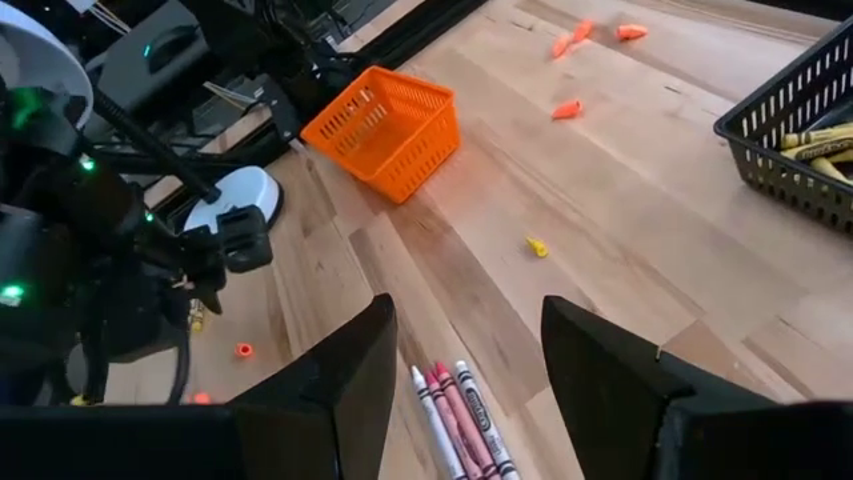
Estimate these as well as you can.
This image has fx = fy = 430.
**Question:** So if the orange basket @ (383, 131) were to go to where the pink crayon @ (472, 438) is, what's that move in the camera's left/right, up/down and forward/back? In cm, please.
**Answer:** 8.2 centimeters right, then 24.5 centimeters down, then 23.3 centimeters back

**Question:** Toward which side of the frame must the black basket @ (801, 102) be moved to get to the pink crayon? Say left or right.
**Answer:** Left

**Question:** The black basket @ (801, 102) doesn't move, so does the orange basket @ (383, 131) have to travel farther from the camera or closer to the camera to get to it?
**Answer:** Closer

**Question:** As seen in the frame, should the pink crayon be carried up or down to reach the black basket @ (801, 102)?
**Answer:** Up

